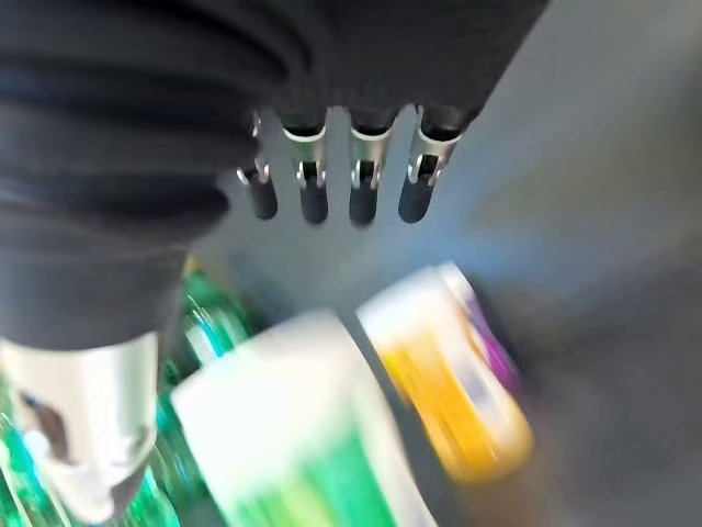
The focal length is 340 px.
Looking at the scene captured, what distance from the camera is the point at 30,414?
9.8 cm

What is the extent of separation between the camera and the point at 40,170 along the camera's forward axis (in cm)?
4.8

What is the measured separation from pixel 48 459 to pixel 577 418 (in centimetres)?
22.8

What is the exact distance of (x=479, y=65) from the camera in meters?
0.063

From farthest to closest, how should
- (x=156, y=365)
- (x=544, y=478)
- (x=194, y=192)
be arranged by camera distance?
(x=544, y=478) → (x=156, y=365) → (x=194, y=192)

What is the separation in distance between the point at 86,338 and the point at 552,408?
0.697 ft

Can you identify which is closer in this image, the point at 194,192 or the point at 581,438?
the point at 194,192

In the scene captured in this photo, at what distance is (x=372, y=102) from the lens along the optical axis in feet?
0.225

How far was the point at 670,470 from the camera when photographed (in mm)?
150

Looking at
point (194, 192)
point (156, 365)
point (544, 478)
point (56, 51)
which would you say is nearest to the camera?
point (56, 51)

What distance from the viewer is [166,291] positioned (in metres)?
0.080

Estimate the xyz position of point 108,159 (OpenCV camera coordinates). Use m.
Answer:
(-0.032, -0.017, 0.049)

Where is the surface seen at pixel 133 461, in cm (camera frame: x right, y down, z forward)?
(-7.4, 6.7, 12.8)

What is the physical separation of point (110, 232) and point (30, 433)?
9.0 centimetres

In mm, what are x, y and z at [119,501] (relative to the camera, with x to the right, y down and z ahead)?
(-85, 87, 136)

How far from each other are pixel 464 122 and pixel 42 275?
0.111 meters

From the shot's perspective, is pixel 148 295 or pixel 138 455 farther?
pixel 138 455

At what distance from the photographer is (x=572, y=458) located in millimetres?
170

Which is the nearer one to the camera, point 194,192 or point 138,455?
point 194,192

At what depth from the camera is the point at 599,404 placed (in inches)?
7.00

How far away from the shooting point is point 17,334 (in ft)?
0.256

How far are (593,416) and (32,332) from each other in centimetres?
23.0
